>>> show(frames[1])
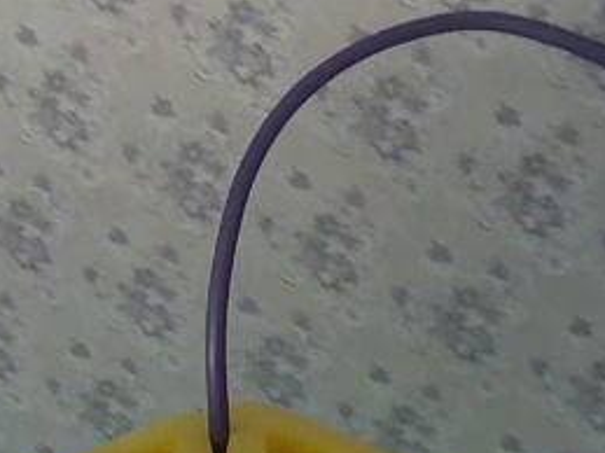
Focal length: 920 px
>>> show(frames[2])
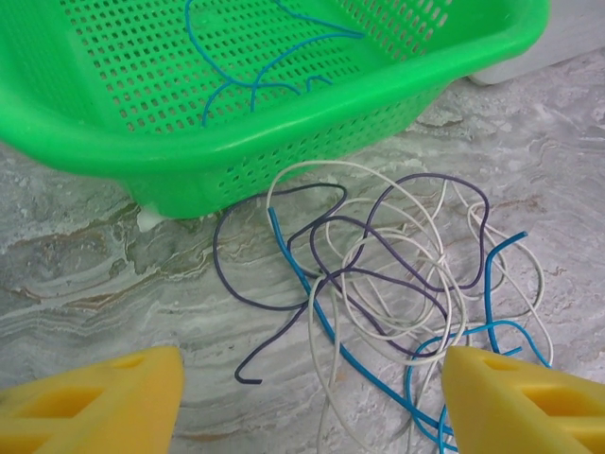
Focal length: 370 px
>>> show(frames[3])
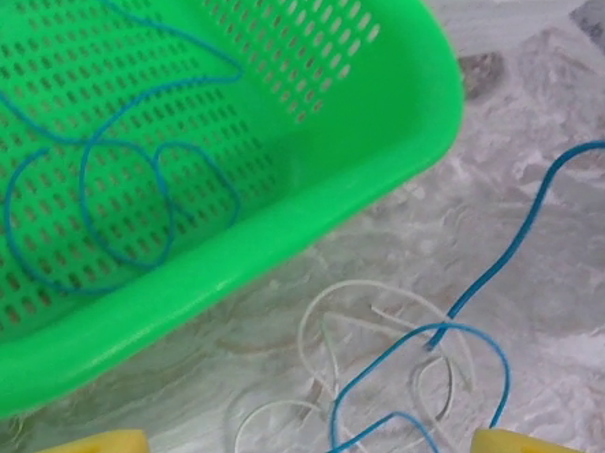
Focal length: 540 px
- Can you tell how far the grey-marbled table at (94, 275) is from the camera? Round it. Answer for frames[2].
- Looks like 0.18 metres.
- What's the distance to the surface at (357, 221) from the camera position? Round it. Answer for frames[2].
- 0.21 metres, roughly.
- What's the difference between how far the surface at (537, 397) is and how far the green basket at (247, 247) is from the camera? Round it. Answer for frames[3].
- By about 0.14 metres.
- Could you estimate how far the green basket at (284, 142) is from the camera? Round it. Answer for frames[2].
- The depth is 0.12 metres.
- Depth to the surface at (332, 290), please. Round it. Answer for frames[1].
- About 0.54 metres from the camera.
